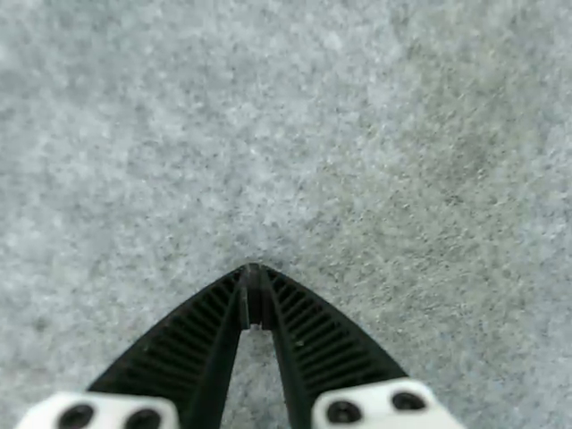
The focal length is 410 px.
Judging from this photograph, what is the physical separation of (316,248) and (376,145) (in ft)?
0.116

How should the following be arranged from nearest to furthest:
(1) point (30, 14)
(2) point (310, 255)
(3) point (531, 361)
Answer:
(1) point (30, 14) → (2) point (310, 255) → (3) point (531, 361)

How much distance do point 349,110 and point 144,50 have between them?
56 millimetres

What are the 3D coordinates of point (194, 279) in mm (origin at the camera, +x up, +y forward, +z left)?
(-20, 119, 24)

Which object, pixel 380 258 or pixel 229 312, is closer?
pixel 229 312

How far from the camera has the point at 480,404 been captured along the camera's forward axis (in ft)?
0.499

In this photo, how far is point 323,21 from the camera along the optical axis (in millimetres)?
107

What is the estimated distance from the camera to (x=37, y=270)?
11.1cm

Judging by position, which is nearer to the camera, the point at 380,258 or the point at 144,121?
the point at 144,121

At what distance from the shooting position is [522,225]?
0.136m

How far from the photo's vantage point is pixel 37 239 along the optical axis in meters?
0.108

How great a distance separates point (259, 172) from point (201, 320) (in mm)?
43

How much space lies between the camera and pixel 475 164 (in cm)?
12.6

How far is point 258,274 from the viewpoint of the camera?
11.9 centimetres

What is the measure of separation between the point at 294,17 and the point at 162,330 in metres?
0.085

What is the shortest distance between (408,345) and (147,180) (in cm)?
10.1

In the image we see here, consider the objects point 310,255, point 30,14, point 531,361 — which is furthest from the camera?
point 531,361

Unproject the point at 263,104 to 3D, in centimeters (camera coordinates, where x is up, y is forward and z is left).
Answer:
(2.9, 11.0, 0.3)

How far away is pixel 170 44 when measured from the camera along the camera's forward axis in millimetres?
102

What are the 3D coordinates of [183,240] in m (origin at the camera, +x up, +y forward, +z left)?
(-0.009, 0.116, 0.026)

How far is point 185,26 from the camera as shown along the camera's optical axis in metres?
0.101

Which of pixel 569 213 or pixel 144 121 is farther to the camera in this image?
pixel 569 213
